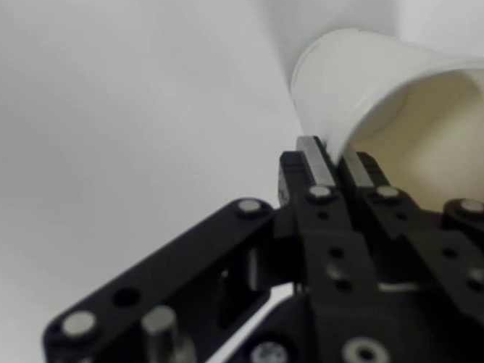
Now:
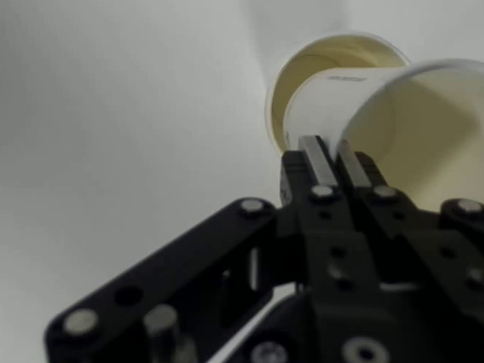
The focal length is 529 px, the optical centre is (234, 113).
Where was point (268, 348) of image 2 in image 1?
on the gripper
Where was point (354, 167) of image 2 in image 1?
on the gripper
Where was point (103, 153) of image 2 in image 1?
[25, 177]
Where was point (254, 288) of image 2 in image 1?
on the gripper
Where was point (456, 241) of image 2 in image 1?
on the gripper
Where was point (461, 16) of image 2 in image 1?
out of view
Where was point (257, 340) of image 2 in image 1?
on the gripper
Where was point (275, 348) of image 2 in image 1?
on the gripper
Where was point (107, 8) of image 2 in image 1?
out of view
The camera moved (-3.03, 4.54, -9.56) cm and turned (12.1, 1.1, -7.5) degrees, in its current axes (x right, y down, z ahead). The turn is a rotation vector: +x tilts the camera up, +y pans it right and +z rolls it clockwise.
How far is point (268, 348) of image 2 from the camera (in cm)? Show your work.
Same point in image 1: it moves with the camera, so can't triangulate
Estimated depth ≈ 8.5 cm
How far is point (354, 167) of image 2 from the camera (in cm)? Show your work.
Same point in image 1: it moves with the camera, so can't triangulate
Estimated depth ≈ 14.7 cm
